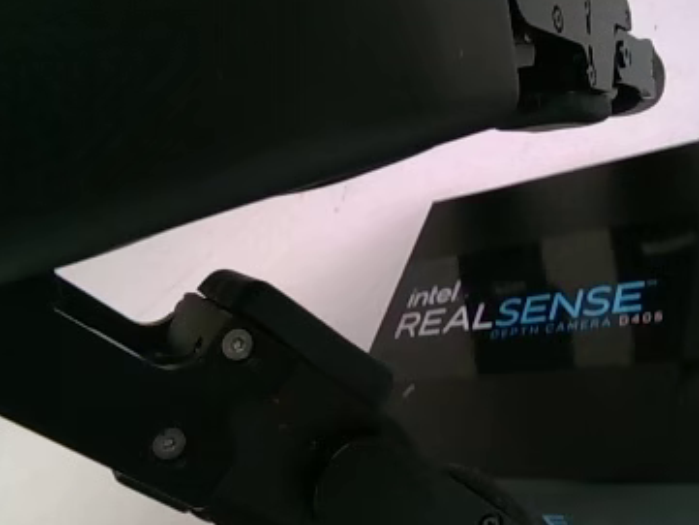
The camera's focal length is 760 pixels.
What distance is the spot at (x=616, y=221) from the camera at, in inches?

About 6.7 in from the camera.

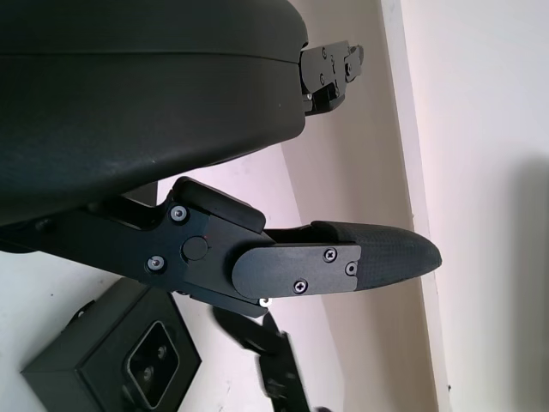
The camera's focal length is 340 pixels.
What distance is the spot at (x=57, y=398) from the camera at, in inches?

About 7.1 in from the camera.

